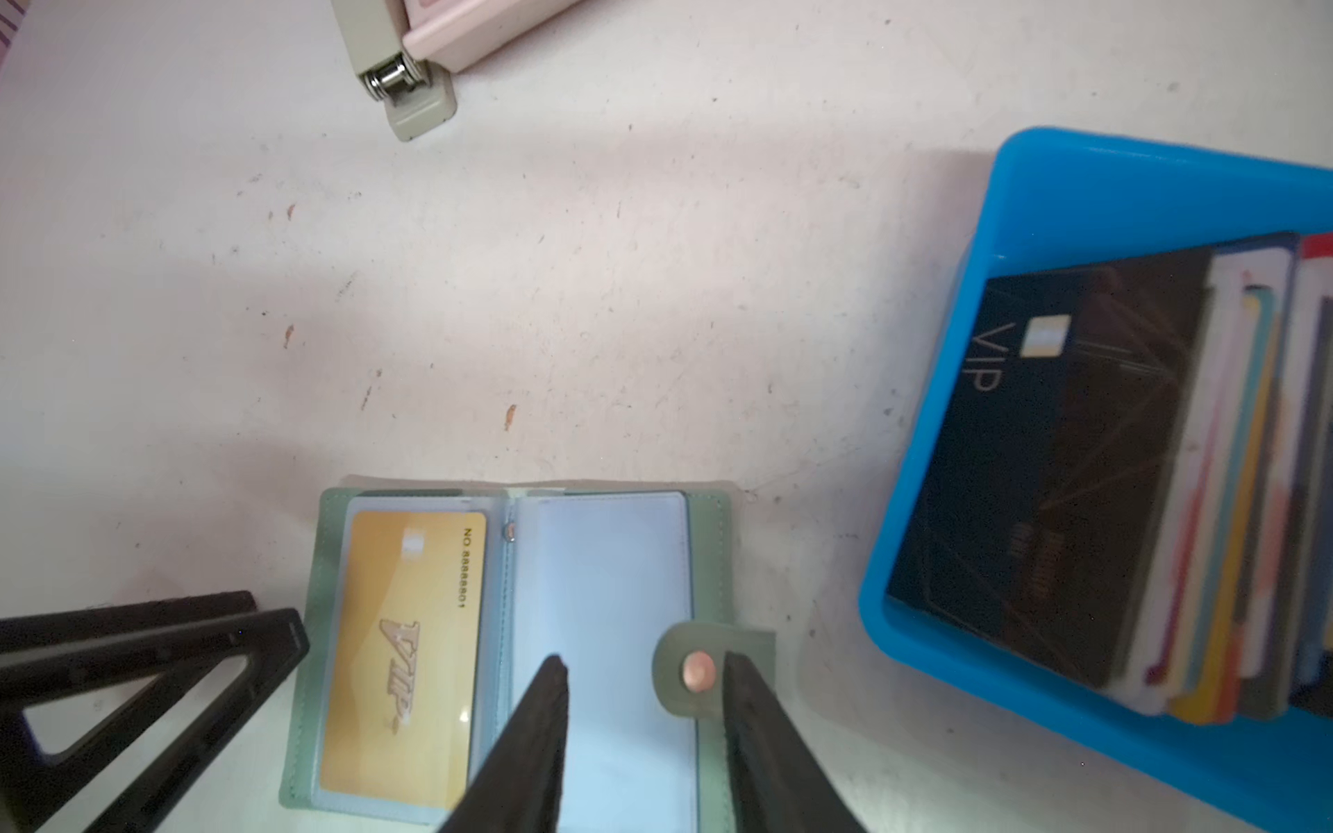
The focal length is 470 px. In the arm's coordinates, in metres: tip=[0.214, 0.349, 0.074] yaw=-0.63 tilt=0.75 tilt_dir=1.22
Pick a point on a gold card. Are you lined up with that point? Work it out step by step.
Gold card: pixel (405, 654)
Where the gripper would land if it went straight down: (660, 650)
Error right in the picture ≈ -0.092 m
Error up in the picture ≈ -0.009 m
Picture right, in the arm's axes = (cos(yaw), sin(yaw)) = (cos(-0.63), sin(-0.63)) = (0.808, -0.589)
Picture up, in the arm's axes = (-sin(yaw), cos(yaw)) = (0.589, 0.808)
Move = error right · picture right + error up · picture up = -0.092 · (0.808, -0.589) + (-0.009) · (0.589, 0.808) = (-0.080, 0.047) m
New position = tip + move = (0.214, 0.349) + (-0.080, 0.047) = (0.134, 0.396) m
Length of the move = √((-0.080)² + 0.047²) = 0.093 m
Lined up (within 0.02 m)? 0.093 ≥ 0.02, so no
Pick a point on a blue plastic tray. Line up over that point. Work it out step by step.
Blue plastic tray: pixel (1085, 198)
Where the gripper would land if it went straight down: (660, 650)
Error right in the picture ≈ 0.116 m
Error up in the picture ≈ 0.107 m
Picture right, in the arm's axes = (cos(yaw), sin(yaw)) = (cos(-0.63), sin(-0.63)) = (0.808, -0.589)
Picture up, in the arm's axes = (-sin(yaw), cos(yaw)) = (0.589, 0.808)
Move = error right · picture right + error up · picture up = 0.116 · (0.808, -0.589) + 0.107 · (0.589, 0.808) = (0.157, 0.018) m
New position = tip + move = (0.214, 0.349) + (0.157, 0.018) = (0.371, 0.367) m
Length of the move = √(0.157² + 0.018²) = 0.158 m
Already lined up (within 0.02 m)? 0.158 ≥ 0.02, so no
